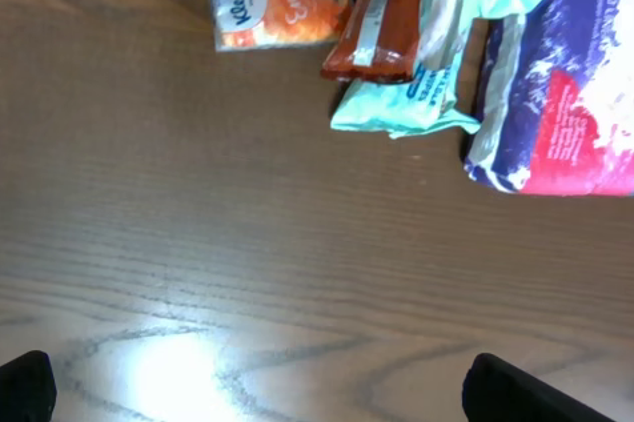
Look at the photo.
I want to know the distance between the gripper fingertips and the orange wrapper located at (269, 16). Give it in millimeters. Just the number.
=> 189
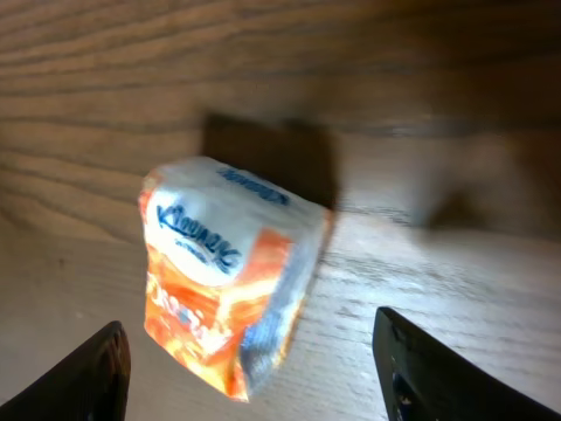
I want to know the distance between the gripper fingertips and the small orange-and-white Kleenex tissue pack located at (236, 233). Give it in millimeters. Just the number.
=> 29
